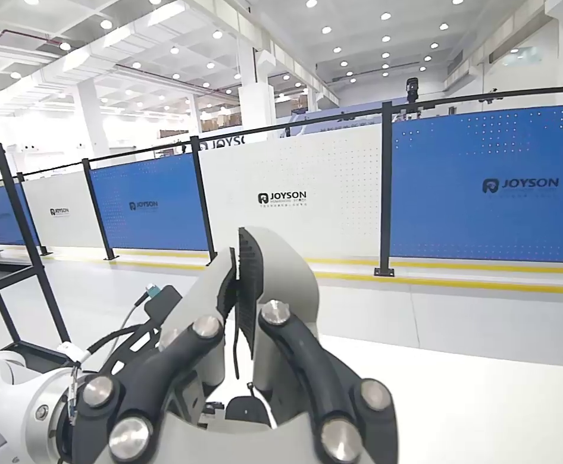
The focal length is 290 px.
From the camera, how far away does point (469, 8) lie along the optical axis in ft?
16.271

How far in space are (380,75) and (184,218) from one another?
6165mm

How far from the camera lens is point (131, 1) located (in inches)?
138.87

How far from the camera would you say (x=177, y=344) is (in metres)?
0.077

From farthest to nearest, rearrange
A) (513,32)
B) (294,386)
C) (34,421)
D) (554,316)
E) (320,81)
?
(320,81) → (513,32) → (554,316) → (34,421) → (294,386)

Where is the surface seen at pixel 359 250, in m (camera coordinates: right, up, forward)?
(0.571, -0.167, 2.321)

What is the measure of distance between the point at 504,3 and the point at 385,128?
16.163 feet

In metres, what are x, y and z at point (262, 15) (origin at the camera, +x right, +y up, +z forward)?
(-0.316, 3.461, 4.532)

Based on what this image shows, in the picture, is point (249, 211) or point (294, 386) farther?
point (249, 211)

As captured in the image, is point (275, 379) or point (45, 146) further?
point (45, 146)

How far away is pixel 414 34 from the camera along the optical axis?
583.7cm

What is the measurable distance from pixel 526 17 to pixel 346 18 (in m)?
2.698

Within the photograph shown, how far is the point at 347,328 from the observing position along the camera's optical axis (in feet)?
5.714

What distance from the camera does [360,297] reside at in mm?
2033

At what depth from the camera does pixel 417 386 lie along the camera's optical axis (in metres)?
0.469

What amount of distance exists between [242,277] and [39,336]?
238.7cm

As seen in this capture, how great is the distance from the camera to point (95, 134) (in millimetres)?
5055
